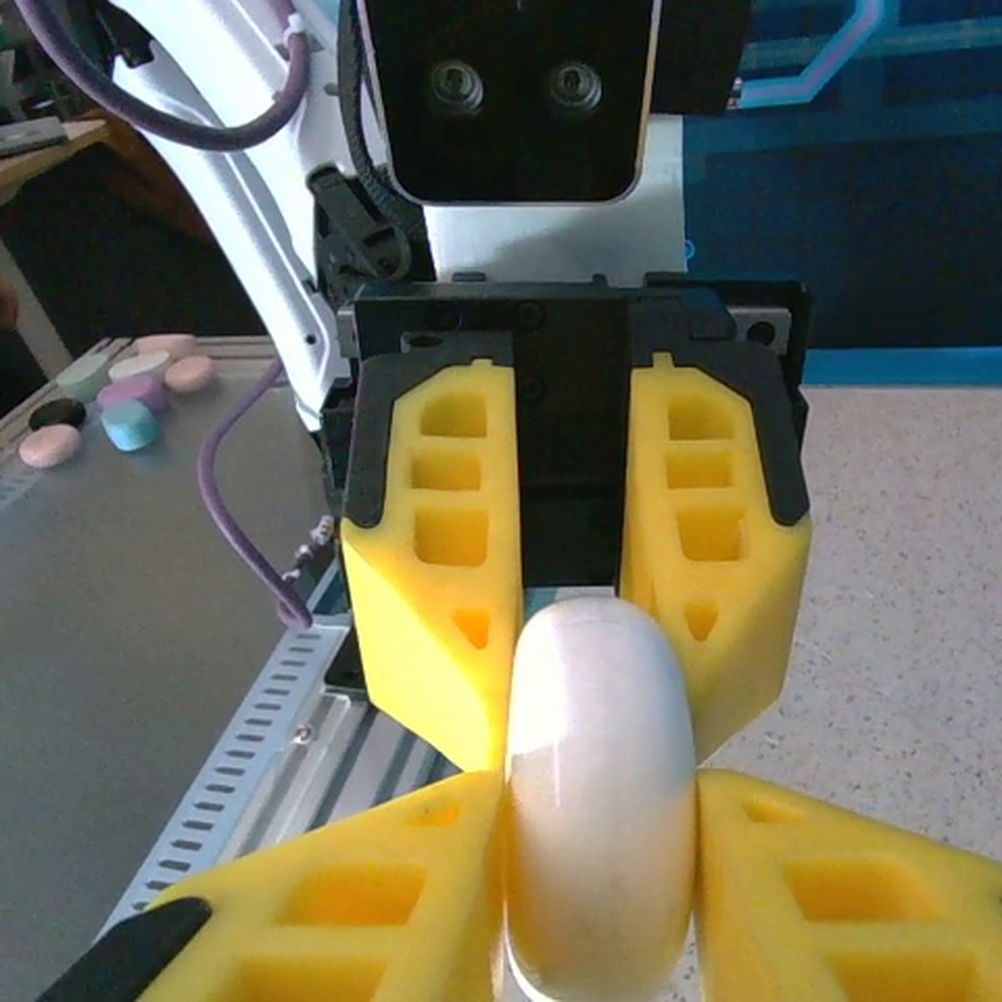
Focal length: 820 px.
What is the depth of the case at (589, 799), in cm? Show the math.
Physical size ≈ 1.9 cm
Opposite edges: (510, 799), (696, 799)
Apparent size = 696 - 510 = 186 px
Distance from the camera = focal length × physical size / apparent size = 820 × 1.9 / 186 = 8.4 cm
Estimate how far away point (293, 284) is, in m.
0.409
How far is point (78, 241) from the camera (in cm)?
187.1
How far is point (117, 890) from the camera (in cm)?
41.1
